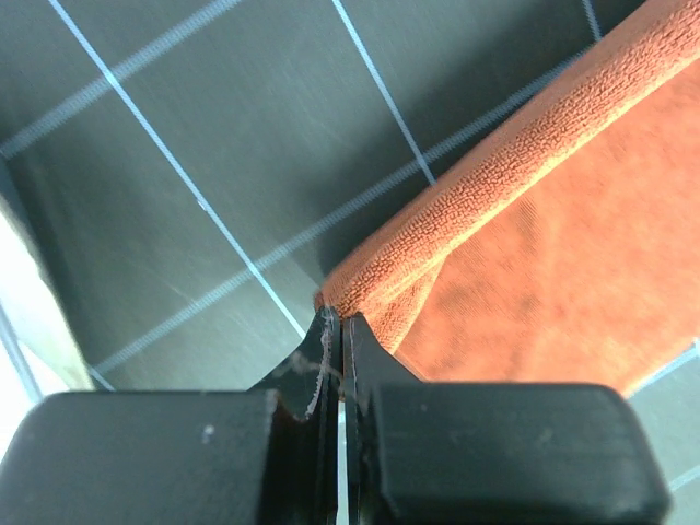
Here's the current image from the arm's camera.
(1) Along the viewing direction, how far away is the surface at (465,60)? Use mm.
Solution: 210 mm
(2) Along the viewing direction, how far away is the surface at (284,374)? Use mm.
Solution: 86 mm
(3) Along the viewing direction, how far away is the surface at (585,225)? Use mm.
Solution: 243 mm
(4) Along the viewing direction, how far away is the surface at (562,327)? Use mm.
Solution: 264 mm
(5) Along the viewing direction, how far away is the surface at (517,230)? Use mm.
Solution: 233 mm
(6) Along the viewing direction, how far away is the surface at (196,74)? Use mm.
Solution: 194 mm
